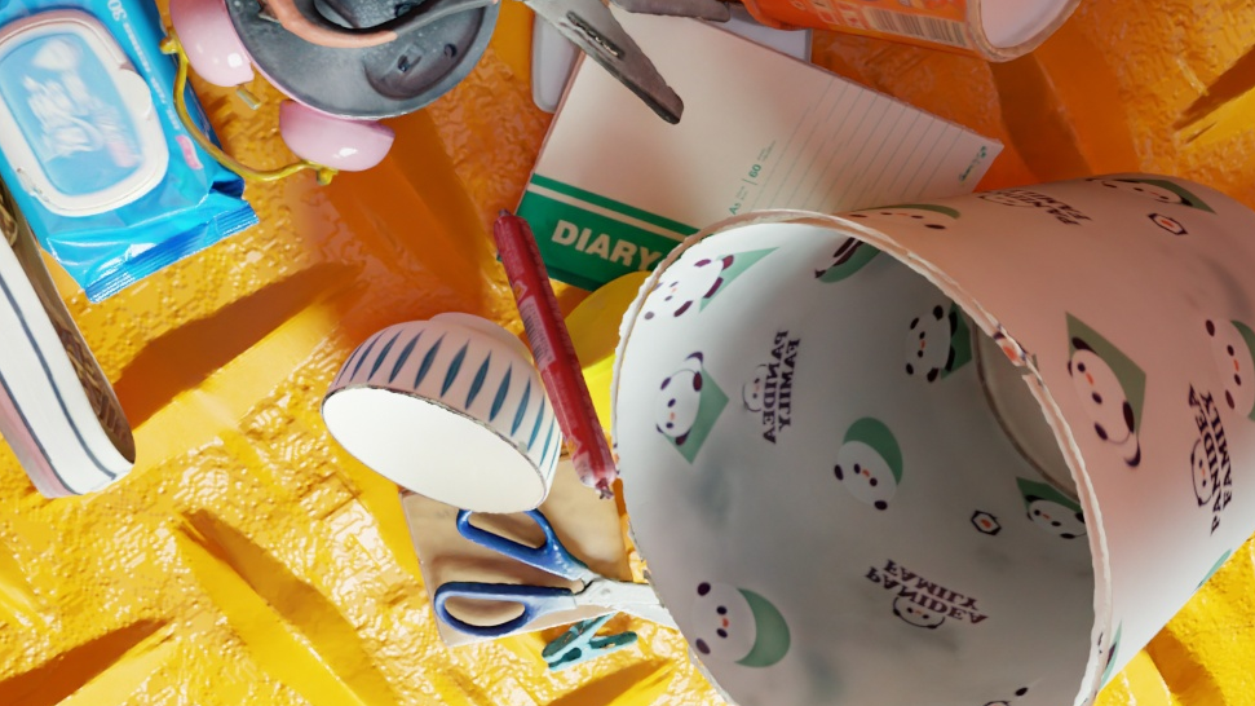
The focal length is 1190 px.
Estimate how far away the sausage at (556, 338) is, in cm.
54.9
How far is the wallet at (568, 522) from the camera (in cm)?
65.0
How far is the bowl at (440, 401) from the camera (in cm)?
57.8
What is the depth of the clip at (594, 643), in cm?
67.9
